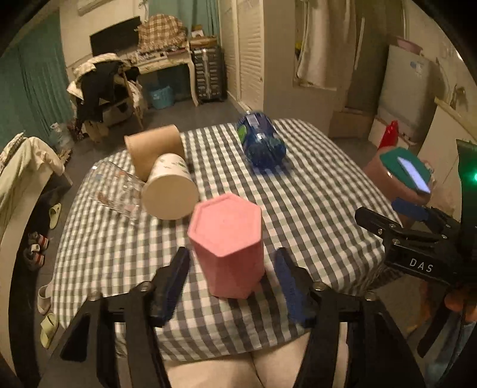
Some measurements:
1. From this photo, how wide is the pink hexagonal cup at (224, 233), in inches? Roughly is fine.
2 in.
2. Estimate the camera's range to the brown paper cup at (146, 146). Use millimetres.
253 mm.
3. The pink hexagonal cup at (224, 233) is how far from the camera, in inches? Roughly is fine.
5 in.
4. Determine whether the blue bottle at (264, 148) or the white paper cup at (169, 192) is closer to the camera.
The white paper cup.
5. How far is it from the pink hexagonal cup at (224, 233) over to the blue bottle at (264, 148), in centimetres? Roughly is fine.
19 cm.
